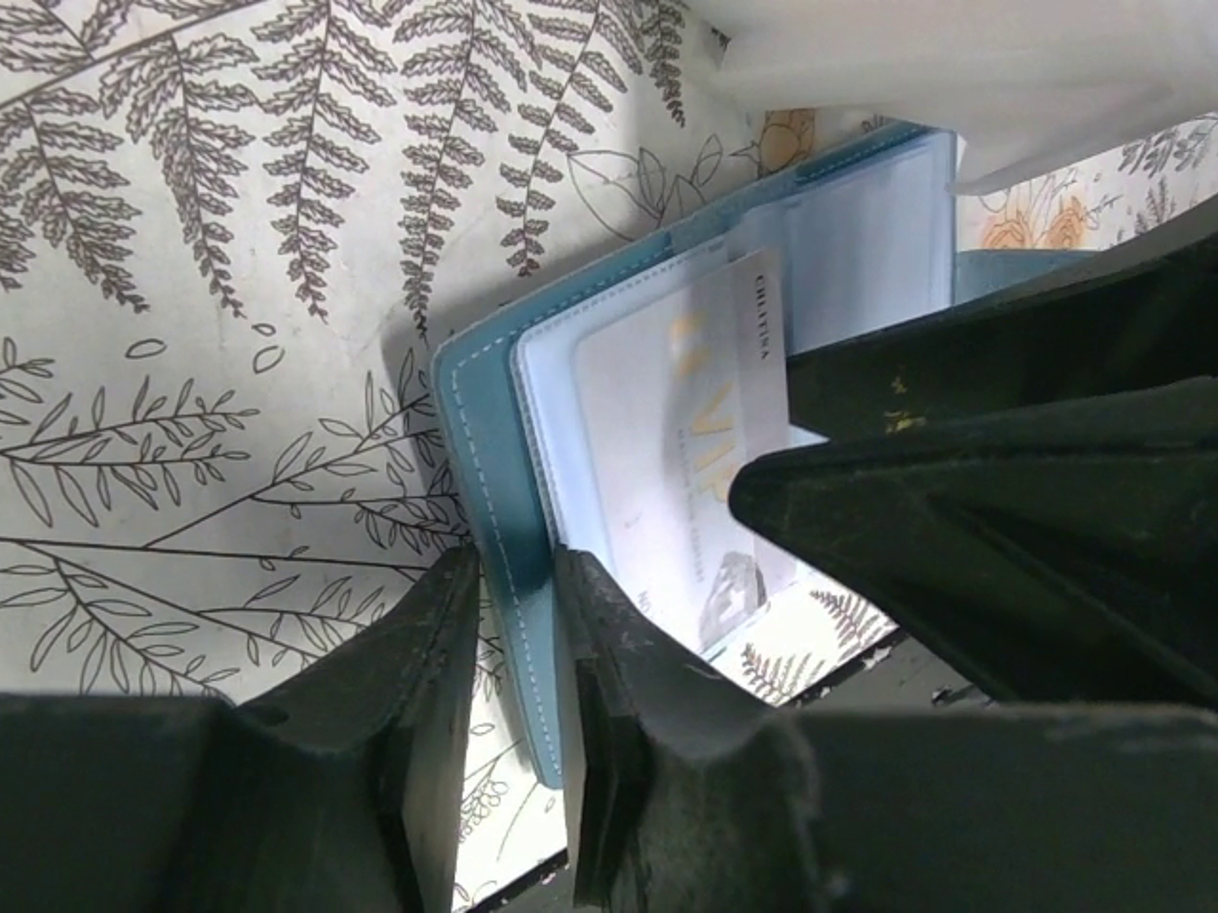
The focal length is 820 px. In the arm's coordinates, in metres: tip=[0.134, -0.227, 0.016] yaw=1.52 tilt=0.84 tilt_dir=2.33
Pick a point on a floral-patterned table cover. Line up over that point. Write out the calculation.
Floral-patterned table cover: at (120, 233)
Going straight down, the gripper lands at: (519, 568)
Error right in the image: about -0.057 m
Error up in the image: about 0.060 m
Image right, in the arm's axes = (cos(yaw), sin(yaw)) = (cos(1.52), sin(1.52)) = (0.051, 0.999)
Image up, in the arm's axes = (-sin(yaw), cos(yaw)) = (-0.999, 0.051)
Move = error right * image right + error up * image up = -0.057 * (0.051, 0.999) + 0.060 * (-0.999, 0.051) = (-0.063, -0.054) m
New position = tip + move = (0.134, -0.227) + (-0.063, -0.054) = (0.071, -0.281) m
Distance to move = sqrt((-0.063)^2 + (-0.054)^2) = 0.083 m
Lined up already (within 0.02 m)? 0.083 >= 0.02, so no
